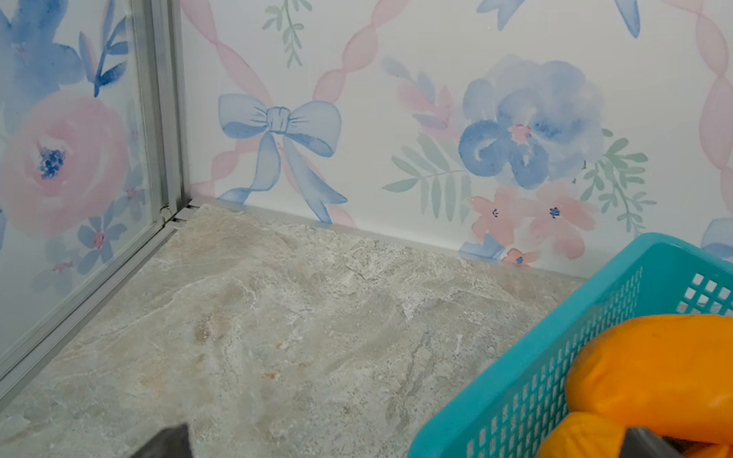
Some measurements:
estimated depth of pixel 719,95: 41.8 cm.
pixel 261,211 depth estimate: 56.5 cm.
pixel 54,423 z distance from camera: 32.3 cm.
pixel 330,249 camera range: 49.9 cm.
